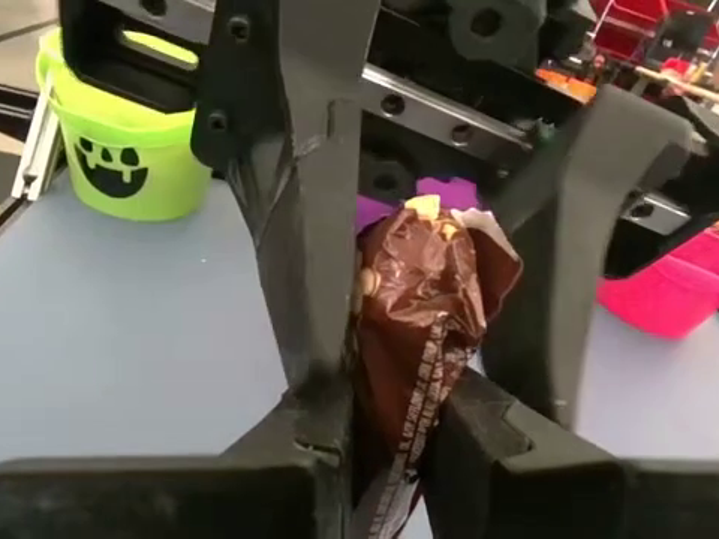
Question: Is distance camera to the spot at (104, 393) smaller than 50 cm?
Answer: Yes

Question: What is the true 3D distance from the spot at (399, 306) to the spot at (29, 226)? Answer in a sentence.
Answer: From the spot at (399, 306) to the spot at (29, 226) it is 36.1 cm.

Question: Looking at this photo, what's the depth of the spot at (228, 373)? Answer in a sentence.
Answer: Seen from the camera, the spot at (228, 373) lies at a depth of 28.7 cm.

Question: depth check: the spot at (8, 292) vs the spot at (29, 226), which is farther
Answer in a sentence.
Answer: Checking the spot at (8, 292) against the spot at (29, 226), the farther from the camera turns out to be the spot at (29, 226).

